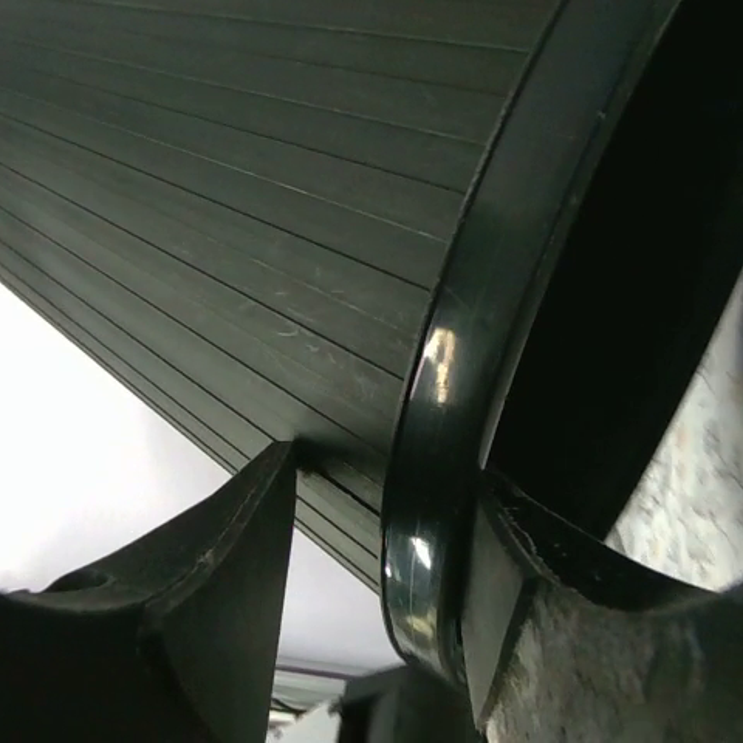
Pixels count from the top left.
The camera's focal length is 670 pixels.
> Does the black ribbed bin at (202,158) appear on the right-hand side relative to the gripper? Yes or no?
no
> What is the depth value of the black ribbed bin? No need to be exact.
15cm
